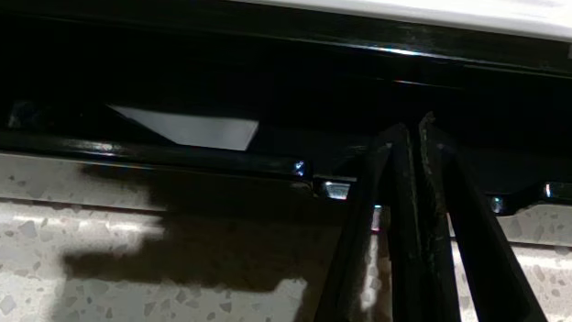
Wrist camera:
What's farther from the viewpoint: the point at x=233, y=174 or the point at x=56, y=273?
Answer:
the point at x=56, y=273
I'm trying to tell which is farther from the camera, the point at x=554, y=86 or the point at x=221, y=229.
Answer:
the point at x=221, y=229
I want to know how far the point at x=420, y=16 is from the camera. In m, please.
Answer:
~0.106 m
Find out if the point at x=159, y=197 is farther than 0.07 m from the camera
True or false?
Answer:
true
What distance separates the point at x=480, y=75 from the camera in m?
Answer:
~0.106 m
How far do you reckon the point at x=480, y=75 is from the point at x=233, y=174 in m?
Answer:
~0.050 m
